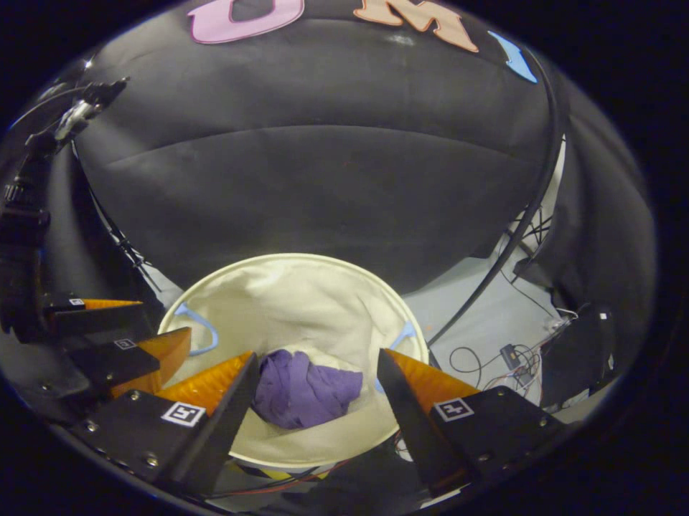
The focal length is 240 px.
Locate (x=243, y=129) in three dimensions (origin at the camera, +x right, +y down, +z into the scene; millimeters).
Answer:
(-182, -283, 341)

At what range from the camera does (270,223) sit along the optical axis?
49.6 cm

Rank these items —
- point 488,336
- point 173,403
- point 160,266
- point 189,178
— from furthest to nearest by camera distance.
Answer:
point 488,336
point 160,266
point 189,178
point 173,403

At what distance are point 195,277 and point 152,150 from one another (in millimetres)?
414

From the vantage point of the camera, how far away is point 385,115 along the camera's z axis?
0.375m

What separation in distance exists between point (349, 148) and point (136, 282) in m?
0.703

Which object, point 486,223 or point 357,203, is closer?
point 357,203

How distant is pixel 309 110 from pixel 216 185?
25.9 cm

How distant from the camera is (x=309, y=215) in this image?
19.80 inches

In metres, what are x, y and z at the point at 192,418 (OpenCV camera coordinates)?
(-0.054, 0.070, 0.050)

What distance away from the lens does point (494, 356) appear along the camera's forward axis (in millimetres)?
727

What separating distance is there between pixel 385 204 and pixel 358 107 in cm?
25.8

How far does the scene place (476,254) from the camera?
0.953 m

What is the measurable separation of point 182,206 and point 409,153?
20.41 inches

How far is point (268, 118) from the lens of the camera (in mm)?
340

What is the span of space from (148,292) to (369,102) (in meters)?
0.852

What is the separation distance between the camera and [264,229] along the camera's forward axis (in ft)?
1.649

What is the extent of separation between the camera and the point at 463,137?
42.0 centimetres

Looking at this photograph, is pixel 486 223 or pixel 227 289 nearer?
pixel 227 289

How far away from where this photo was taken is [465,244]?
67.9 cm

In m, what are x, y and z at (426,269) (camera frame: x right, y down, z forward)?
(0.275, 0.040, 0.729)

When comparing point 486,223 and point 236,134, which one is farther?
point 486,223

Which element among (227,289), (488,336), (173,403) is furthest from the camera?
(488,336)
